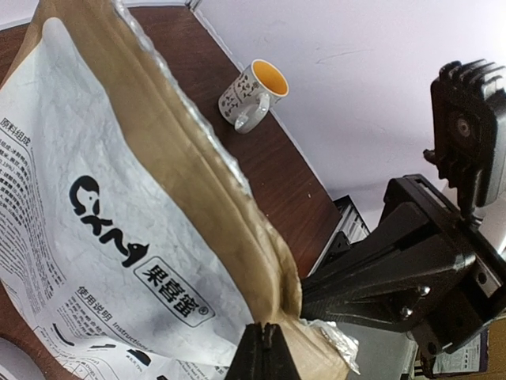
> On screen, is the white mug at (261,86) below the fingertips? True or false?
false
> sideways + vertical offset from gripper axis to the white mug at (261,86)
left 0.3 centimetres / up 8.3 centimetres
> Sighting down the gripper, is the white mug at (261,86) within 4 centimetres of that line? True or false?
false
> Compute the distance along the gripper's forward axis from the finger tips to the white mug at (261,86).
39.9 centimetres
